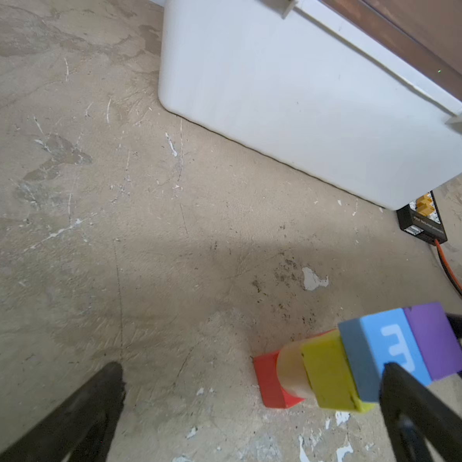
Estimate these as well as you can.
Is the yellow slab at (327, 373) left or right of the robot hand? Right
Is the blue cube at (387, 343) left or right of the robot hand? Right
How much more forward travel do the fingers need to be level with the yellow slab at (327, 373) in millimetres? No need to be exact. 20 millimetres
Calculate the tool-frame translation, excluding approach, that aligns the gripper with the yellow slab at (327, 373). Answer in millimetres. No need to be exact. 36 millimetres to the right, 23 millimetres down
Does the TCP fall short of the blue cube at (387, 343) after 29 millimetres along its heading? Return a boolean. False
